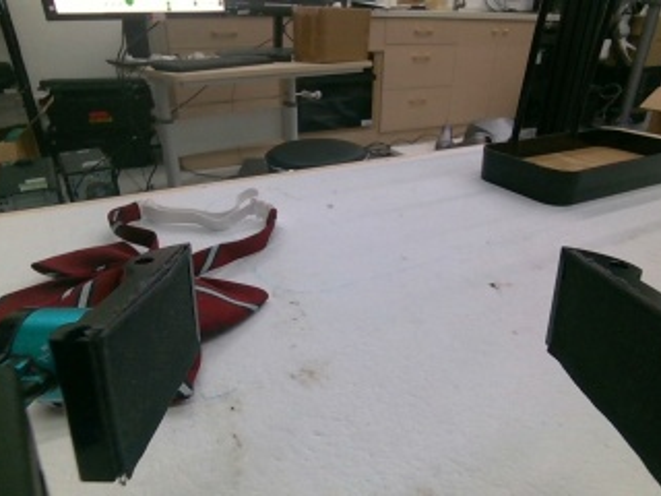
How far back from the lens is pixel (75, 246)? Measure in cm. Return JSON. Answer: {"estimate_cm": 30.0}
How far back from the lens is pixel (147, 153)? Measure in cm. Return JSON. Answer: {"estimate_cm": 245.7}
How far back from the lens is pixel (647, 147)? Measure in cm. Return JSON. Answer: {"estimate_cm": 47.0}
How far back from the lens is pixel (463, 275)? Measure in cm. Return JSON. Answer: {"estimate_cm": 26.8}
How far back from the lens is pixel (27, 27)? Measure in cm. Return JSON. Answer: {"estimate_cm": 236.0}
